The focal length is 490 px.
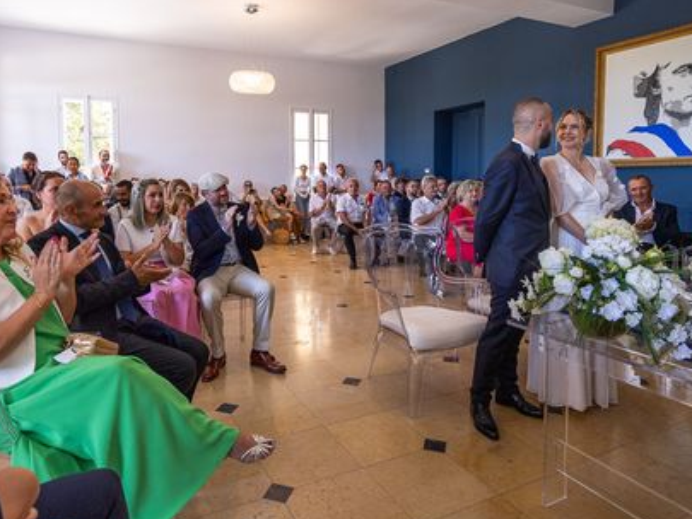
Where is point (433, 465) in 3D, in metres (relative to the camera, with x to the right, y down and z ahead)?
(0.38, 0.89, 2.29)

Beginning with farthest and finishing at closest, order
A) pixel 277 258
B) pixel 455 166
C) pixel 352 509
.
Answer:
pixel 455 166 → pixel 277 258 → pixel 352 509

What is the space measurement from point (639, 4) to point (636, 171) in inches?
71.3

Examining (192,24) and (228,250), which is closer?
(228,250)

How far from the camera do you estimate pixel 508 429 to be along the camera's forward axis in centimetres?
259

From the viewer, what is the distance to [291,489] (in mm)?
2107

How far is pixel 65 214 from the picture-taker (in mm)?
2085

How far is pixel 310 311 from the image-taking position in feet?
15.4

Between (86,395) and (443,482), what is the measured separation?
147 cm

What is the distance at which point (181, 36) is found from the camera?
305 inches

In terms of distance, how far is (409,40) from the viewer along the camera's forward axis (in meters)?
8.18

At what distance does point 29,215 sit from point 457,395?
300 centimetres

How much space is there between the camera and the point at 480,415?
2.57m

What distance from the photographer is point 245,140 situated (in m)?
9.42

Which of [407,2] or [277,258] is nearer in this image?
[407,2]

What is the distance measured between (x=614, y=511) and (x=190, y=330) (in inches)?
93.0

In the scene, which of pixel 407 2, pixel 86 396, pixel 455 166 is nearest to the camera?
pixel 86 396

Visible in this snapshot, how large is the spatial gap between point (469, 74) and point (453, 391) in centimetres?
648

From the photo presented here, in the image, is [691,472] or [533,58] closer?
[691,472]

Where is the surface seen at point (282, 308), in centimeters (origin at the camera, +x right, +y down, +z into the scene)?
(-62, 45, 479)

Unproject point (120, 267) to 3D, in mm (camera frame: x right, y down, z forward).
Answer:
(-1115, 31, 2383)

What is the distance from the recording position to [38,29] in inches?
289

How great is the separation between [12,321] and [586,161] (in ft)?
9.06
